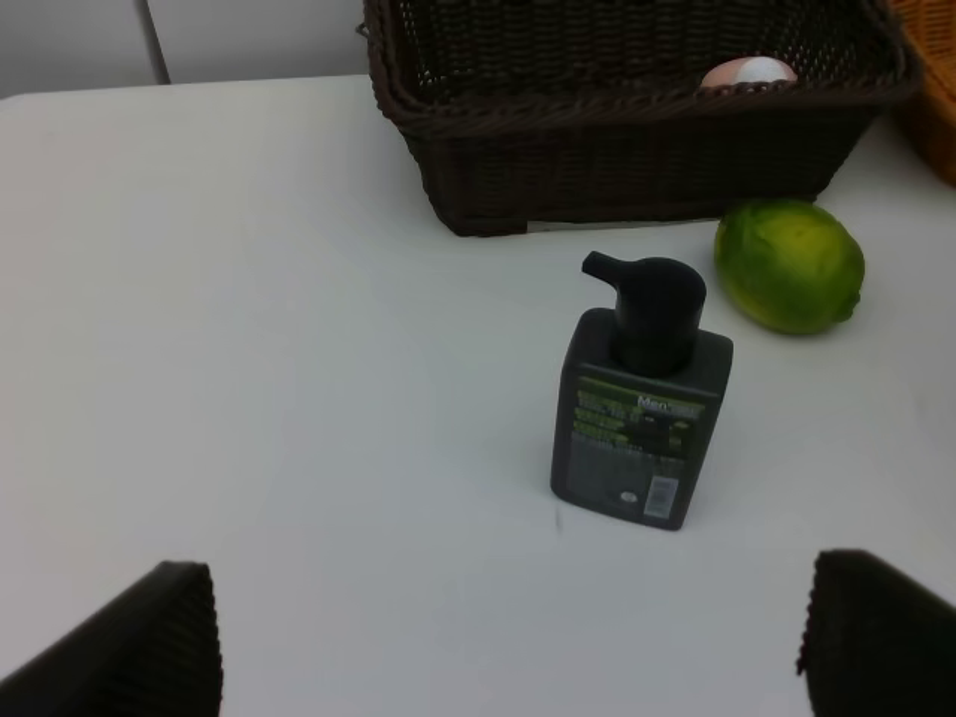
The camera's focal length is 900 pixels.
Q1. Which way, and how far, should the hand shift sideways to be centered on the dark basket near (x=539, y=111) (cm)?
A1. 2.6 cm right, approximately.

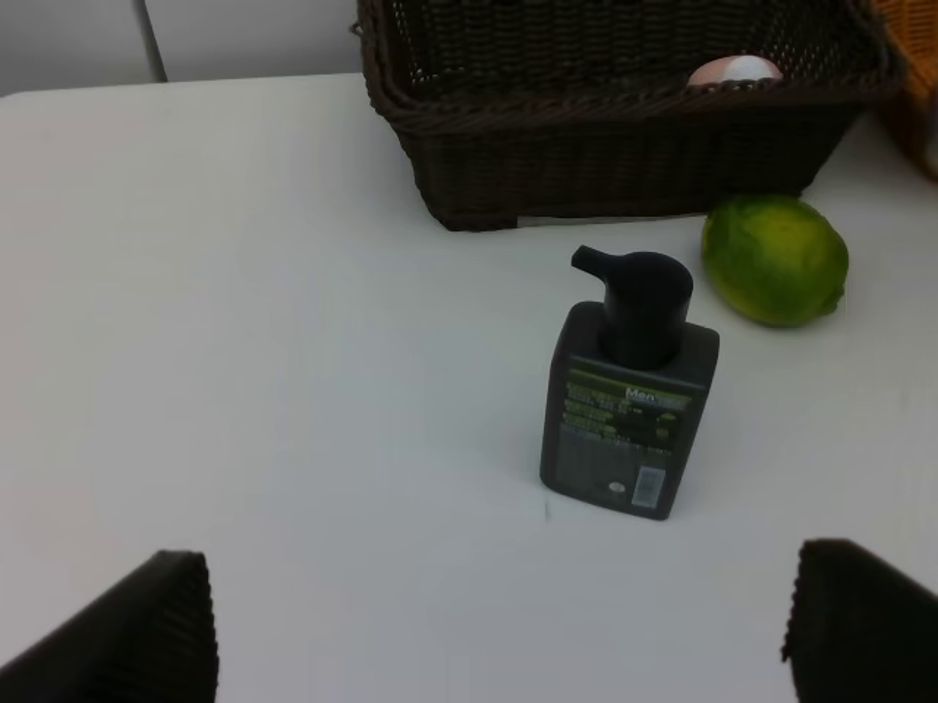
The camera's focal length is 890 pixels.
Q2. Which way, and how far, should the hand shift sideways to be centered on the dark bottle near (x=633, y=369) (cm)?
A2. 5.9 cm right, approximately.

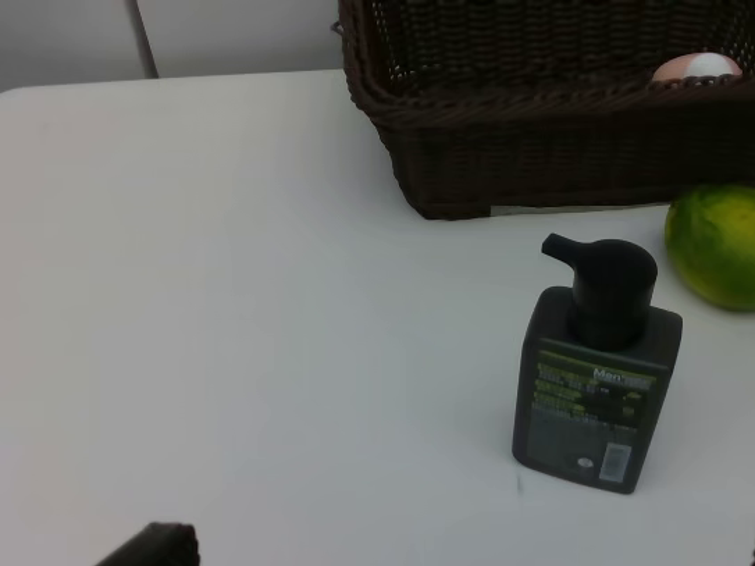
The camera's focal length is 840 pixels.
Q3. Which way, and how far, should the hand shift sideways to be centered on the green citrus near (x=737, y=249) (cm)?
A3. 15.3 cm right, approximately.

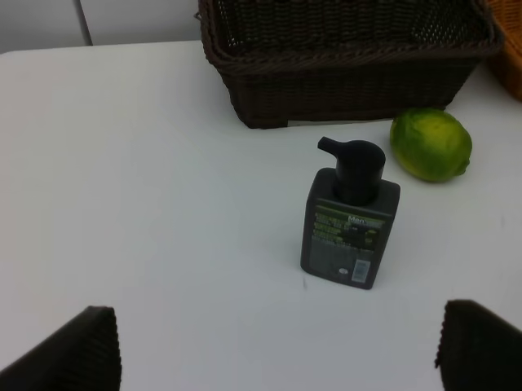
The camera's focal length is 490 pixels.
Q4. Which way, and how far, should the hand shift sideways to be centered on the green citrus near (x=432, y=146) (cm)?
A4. 15.3 cm right, approximately.

